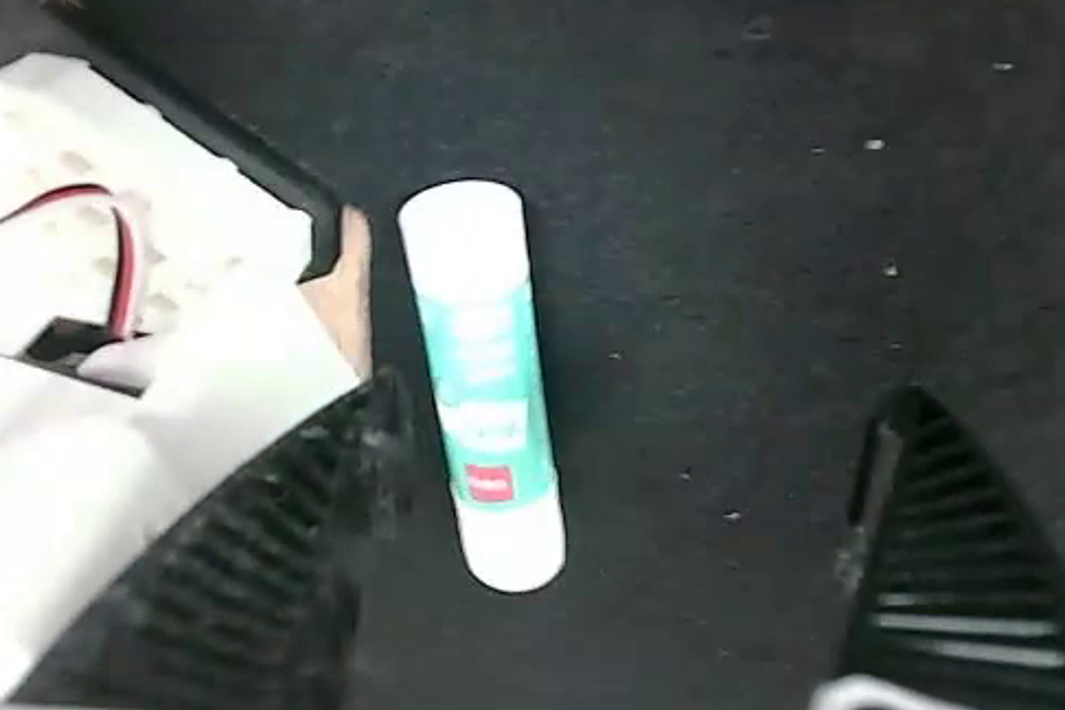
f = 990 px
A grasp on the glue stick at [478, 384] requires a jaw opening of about 2.0 centimetres.
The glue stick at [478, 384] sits 17.6 centimetres from the camera.
